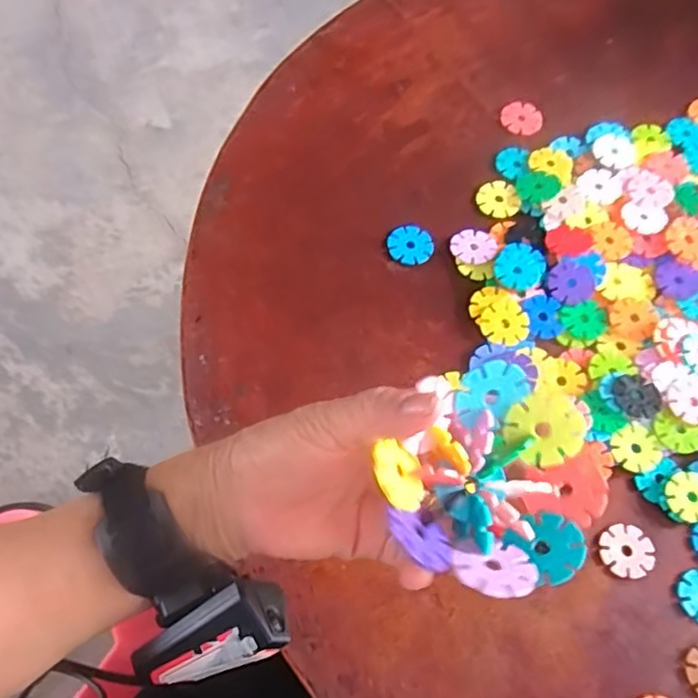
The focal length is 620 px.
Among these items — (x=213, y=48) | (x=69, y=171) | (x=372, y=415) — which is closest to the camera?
(x=372, y=415)

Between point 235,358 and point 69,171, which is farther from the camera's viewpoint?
point 69,171

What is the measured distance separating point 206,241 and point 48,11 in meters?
1.14

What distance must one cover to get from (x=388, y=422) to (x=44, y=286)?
952mm

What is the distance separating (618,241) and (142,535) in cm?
39.0

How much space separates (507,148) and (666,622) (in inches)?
13.85

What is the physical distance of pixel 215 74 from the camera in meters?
1.23

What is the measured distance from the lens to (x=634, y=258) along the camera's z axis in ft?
1.56

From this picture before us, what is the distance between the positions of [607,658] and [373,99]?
0.43 m

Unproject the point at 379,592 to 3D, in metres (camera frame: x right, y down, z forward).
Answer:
(0.017, 0.141, 0.346)

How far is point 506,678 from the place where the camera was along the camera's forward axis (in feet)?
1.10

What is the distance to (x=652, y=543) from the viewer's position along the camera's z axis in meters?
0.38

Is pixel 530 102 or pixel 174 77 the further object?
pixel 174 77

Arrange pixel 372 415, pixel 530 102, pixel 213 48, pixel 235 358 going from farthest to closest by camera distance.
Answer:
pixel 213 48 → pixel 530 102 → pixel 235 358 → pixel 372 415

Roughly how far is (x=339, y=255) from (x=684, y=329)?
0.773ft

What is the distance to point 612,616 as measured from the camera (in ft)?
1.17

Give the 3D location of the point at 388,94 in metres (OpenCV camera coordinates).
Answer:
(0.029, -0.200, 0.540)

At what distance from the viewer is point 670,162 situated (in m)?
0.52

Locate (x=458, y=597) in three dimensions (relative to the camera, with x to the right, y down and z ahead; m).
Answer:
(0.063, 0.143, 0.348)

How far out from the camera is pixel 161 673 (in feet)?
0.82

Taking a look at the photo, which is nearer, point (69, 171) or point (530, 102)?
point (530, 102)

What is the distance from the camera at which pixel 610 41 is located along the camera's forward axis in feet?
1.95

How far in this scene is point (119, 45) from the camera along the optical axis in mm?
1280
